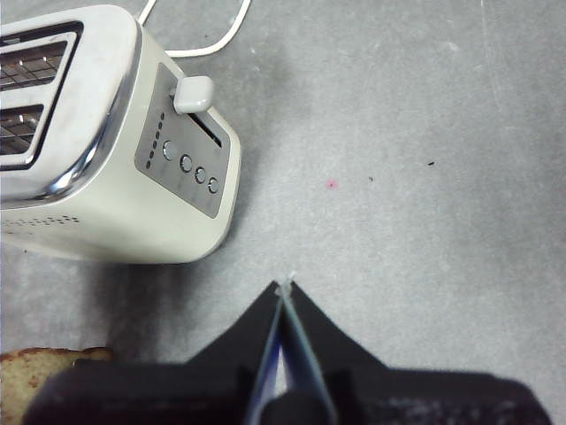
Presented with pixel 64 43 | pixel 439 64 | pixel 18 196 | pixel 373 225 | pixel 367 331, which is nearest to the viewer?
pixel 18 196

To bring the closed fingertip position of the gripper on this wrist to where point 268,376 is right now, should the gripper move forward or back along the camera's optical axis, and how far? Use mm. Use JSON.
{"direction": "back", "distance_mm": 36}

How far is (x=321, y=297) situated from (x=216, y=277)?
0.342 feet

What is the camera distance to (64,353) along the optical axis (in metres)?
0.308

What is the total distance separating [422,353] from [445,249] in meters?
0.083

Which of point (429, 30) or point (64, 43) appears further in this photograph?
point (429, 30)

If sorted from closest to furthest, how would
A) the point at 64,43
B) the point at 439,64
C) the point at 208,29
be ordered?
the point at 64,43
the point at 439,64
the point at 208,29

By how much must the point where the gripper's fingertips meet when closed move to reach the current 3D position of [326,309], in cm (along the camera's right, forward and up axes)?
(3.1, 20.0, -5.6)

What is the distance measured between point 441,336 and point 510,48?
261mm

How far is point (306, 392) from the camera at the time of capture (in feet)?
0.258

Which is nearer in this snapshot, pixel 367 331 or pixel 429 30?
pixel 367 331

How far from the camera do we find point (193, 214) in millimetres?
317

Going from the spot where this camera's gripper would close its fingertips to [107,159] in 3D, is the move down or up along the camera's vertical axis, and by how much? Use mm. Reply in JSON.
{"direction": "up", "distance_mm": 56}

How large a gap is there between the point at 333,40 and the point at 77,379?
435 mm

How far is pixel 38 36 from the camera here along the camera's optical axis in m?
0.289

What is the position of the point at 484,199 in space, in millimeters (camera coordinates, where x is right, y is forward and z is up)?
(156, 323, 9)

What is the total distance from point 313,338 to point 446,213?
0.269 m

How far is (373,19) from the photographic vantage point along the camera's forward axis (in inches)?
16.58

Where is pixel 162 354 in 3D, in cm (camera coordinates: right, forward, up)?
(-11.7, 36.8, -13.2)

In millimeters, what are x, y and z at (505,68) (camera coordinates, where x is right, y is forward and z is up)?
(191, 355, 126)

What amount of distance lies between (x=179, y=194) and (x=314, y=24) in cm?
27.0

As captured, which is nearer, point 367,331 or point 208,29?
point 367,331

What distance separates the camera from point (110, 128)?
24.0 cm

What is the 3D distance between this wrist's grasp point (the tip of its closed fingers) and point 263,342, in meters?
0.046

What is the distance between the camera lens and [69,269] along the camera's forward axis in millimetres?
438

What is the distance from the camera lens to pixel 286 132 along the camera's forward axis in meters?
0.408

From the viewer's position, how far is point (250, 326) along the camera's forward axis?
0.096 m
